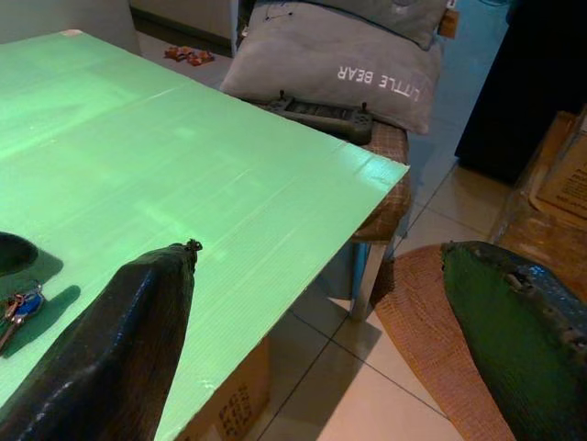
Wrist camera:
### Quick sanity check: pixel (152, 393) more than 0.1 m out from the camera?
nope

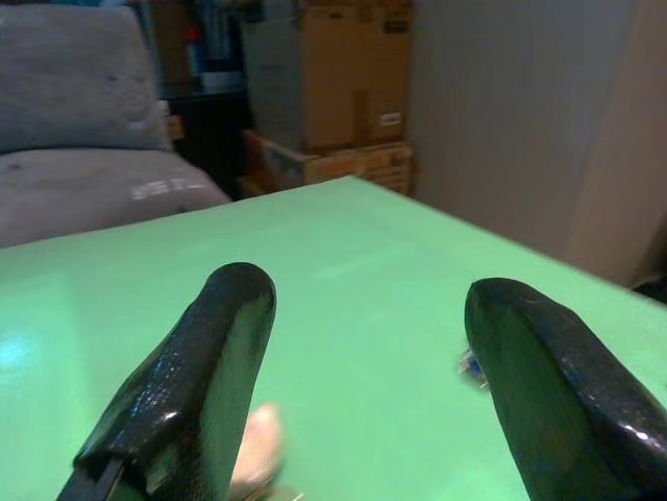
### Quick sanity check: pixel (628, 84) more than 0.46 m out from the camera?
yep

